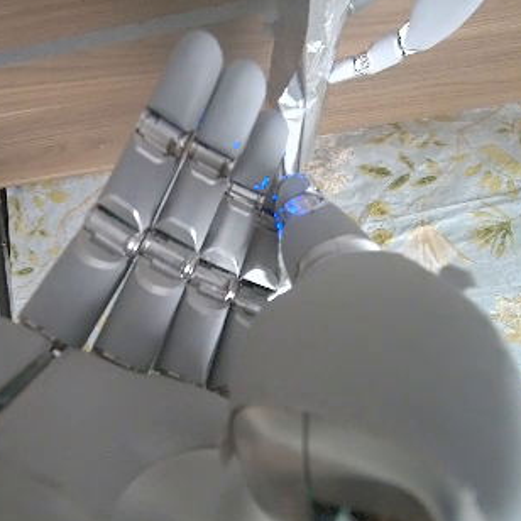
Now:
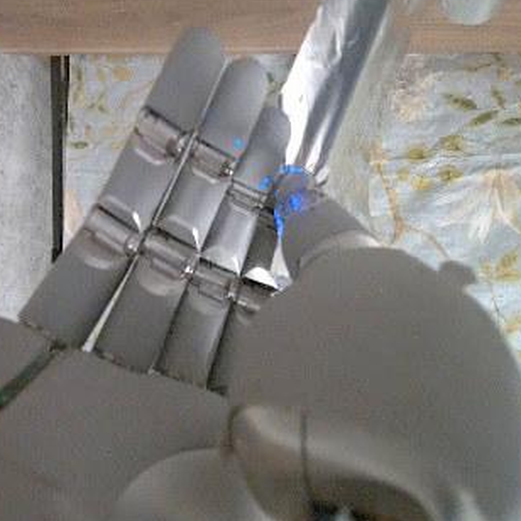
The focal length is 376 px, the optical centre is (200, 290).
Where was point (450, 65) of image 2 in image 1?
[358, 140]
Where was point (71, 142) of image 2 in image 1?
[16, 270]
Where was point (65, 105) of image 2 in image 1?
[6, 233]
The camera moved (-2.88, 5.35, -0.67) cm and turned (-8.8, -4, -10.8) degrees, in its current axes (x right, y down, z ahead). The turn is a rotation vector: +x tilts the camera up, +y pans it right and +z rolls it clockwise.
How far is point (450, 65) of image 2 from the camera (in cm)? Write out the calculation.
Same point in image 1: (358, 140)
Lens distortion: small, but non-square pixels can throw off triangulation
Depth by eye ≈ 57.2 cm
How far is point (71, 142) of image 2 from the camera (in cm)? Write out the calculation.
Same point in image 1: (16, 270)
Lens distortion: small, but non-square pixels can throw off triangulation
Depth by eye ≈ 68.7 cm
